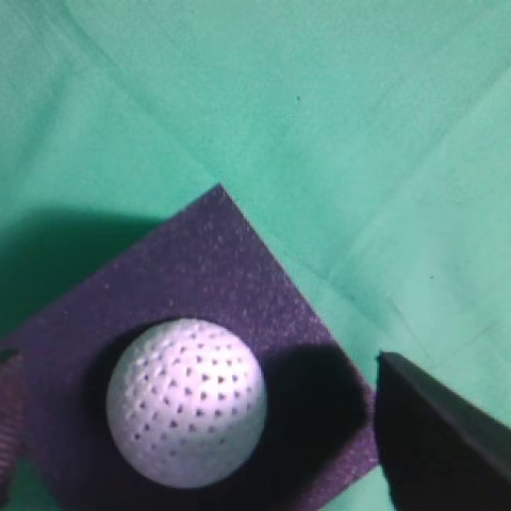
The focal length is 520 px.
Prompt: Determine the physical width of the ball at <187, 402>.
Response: 0.040 m

